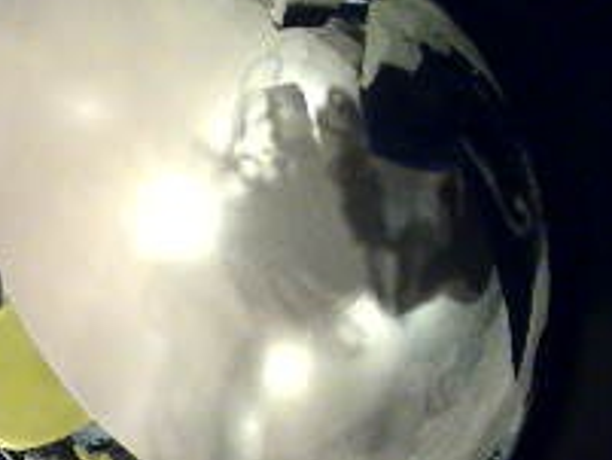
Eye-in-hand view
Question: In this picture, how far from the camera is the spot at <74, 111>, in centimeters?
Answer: 8.5 centimeters.

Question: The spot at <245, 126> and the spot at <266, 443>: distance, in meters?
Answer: 0.183 meters.

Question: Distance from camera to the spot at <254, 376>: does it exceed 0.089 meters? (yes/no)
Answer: Yes.

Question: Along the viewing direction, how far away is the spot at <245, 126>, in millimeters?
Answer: 103 millimeters.

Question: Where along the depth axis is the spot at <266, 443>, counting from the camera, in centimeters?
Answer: 12.0 centimeters.

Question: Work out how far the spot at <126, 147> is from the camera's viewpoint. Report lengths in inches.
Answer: 3.7 inches.

